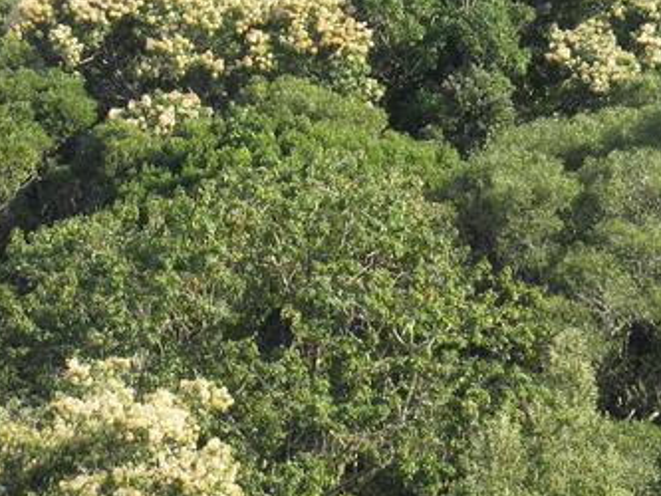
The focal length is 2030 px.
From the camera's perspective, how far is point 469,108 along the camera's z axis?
4295 cm

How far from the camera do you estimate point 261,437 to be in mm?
25784

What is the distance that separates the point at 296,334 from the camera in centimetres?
2692

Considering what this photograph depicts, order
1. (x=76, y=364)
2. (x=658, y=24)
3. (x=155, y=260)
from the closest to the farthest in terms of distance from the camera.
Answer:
(x=76, y=364), (x=155, y=260), (x=658, y=24)

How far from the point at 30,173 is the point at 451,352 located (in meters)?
17.8

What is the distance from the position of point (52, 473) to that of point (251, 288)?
6.51m

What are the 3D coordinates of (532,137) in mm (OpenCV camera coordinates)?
(3618, -1971, 36272)

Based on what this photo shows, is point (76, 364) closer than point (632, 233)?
Yes

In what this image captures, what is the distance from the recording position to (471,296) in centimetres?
2941

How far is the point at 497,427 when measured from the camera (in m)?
25.6

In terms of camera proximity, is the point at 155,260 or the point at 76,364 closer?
the point at 76,364

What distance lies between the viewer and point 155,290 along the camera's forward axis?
90.1 feet

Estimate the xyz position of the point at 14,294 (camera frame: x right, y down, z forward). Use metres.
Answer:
(-5.02, 0.74, 32.21)

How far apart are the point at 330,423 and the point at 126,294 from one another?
349cm

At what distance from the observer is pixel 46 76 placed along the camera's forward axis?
150ft

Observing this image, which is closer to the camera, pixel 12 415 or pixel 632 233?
pixel 12 415

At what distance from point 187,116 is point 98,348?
611 inches

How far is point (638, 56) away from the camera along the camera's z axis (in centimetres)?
4338

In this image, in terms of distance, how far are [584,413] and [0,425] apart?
8.40 metres

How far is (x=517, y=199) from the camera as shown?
107 ft

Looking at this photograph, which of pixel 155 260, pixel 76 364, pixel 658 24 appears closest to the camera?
pixel 76 364

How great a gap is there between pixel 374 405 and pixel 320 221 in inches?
127

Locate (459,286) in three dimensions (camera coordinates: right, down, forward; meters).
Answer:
(1.82, 0.54, 28.66)
